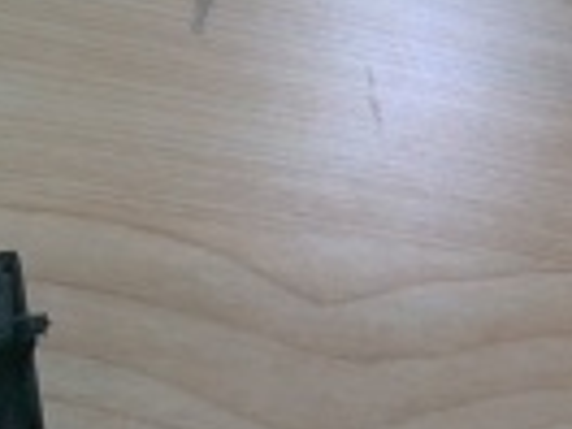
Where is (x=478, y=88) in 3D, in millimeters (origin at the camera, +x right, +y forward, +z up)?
(42, 200, 27)

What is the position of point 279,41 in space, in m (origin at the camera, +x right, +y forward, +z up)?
(-0.001, 0.196, 0.035)

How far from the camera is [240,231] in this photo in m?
0.156

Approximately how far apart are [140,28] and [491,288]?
0.084 metres

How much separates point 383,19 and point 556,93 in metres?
0.042

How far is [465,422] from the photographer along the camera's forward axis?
5.44 inches

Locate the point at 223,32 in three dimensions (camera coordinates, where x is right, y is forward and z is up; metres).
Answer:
(-0.012, 0.193, 0.036)

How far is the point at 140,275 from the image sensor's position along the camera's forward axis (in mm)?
146

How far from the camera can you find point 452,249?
0.164m

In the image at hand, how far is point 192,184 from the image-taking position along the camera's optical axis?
0.530 ft

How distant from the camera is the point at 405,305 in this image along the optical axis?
15.2 cm

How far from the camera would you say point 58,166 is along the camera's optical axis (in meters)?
0.158

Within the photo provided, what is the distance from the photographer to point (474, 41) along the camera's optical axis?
0.697 ft

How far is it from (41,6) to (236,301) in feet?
0.250

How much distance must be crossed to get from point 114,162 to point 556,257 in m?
0.079

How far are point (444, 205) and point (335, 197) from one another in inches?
0.81

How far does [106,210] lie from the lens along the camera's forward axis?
0.154m
